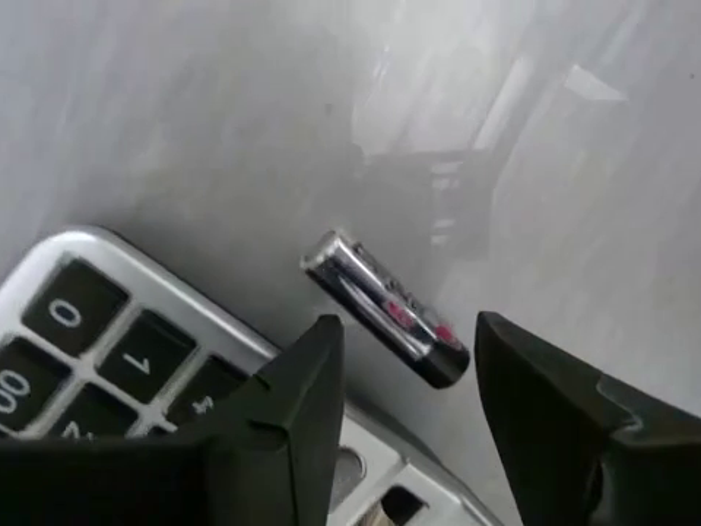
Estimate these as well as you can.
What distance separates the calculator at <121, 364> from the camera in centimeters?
It's about 9.7 centimeters away.
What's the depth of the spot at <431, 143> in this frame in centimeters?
11.1 centimeters or so.
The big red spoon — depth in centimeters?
I can't spot any big red spoon.
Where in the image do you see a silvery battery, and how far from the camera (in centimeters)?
<384, 310>, 10.5 centimeters
